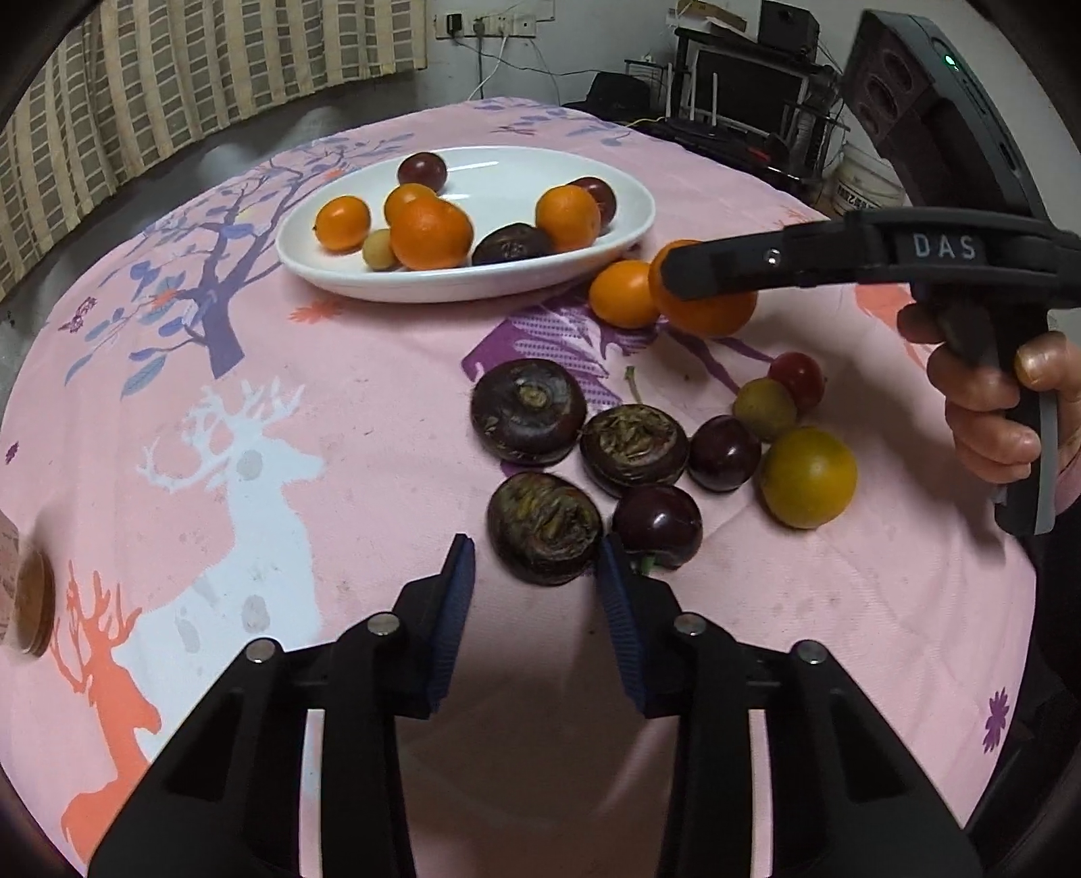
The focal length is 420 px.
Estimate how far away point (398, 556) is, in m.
0.13
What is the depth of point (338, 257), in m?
0.23
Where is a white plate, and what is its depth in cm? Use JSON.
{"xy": [497, 184], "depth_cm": 30.5}
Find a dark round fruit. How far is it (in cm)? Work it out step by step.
Position in the image: (546, 529)
Endpoints: (518, 577), (566, 482)
Apparent span = √((566 - 518)² + (577 - 482)²) = 106 px
Real span ≈ 3.3 cm
Distance = focal length × real span / apparent span = 420 × 3.3 / 106 = 13.1 cm
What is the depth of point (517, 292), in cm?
21.0
